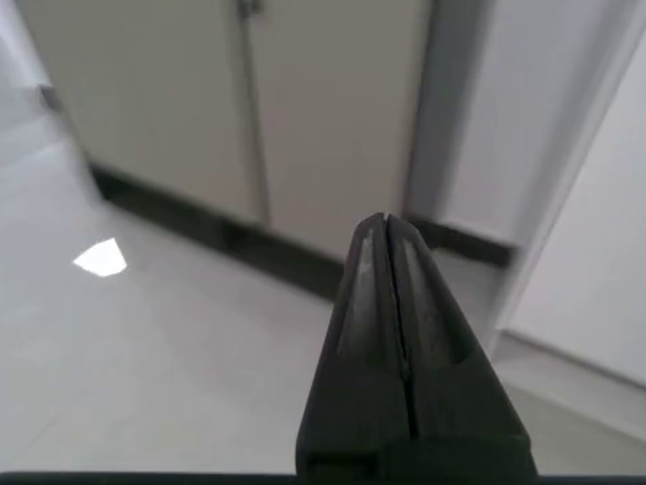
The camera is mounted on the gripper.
distance from the grey cabinet at pixel (259, 109) to point (380, 70) is roughly 193mm
Relative to the camera, the grey cabinet at pixel (259, 109) is deeper than point (362, 92) by 96mm.
Taking point (380, 70) as the reference, point (547, 391) is farther away by 185mm.
As the crow flies, point (234, 82) to point (315, 197) is 191mm.
